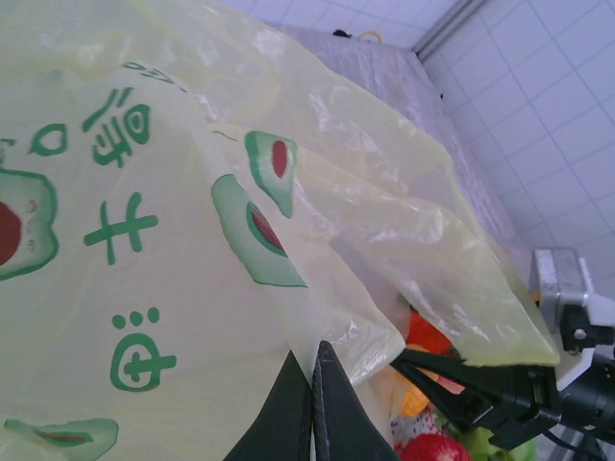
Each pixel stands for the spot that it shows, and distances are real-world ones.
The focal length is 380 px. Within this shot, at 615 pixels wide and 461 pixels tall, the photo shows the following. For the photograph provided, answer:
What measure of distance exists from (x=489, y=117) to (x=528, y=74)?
0.323 feet

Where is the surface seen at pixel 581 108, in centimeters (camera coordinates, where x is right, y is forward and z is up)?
(48.0, 64.8, 21.6)

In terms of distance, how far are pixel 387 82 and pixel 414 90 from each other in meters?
0.074

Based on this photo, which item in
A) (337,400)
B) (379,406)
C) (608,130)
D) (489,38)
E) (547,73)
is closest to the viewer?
(337,400)

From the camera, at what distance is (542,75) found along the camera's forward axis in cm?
68.2

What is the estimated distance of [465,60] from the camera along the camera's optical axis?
2.549 feet

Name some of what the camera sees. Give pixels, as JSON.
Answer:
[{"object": "bag", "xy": [192, 192]}]

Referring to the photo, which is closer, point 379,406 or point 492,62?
point 379,406

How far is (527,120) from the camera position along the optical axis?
0.713 meters

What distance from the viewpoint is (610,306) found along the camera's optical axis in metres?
0.200

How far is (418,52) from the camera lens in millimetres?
816

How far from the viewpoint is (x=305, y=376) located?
7.5 centimetres

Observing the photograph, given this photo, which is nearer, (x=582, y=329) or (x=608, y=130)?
(x=582, y=329)

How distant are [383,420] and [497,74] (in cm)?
69.5

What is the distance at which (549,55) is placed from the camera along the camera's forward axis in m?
0.669

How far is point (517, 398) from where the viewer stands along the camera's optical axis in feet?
0.750

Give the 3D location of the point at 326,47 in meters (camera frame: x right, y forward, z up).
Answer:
(0.032, 0.604, 0.298)

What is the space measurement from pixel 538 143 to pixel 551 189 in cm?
9.0
